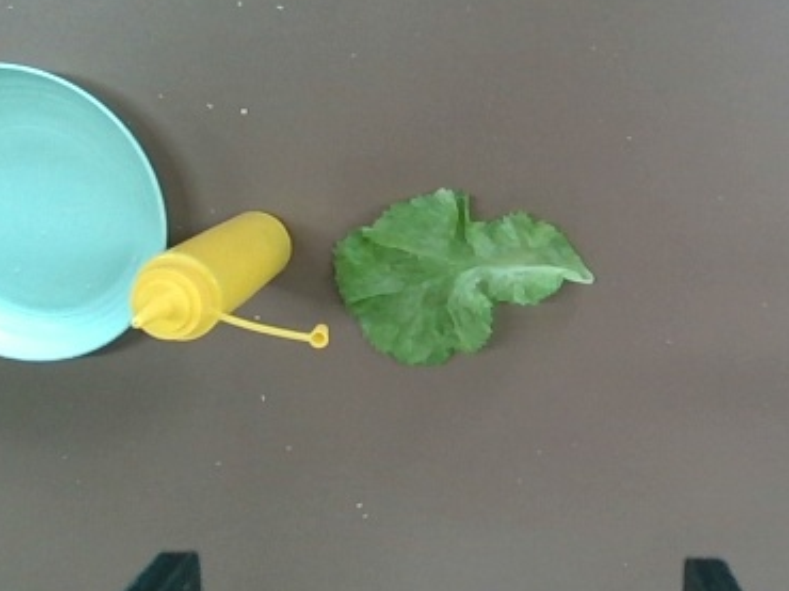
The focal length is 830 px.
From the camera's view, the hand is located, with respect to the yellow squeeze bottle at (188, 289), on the right.
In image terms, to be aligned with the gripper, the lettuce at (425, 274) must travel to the right.
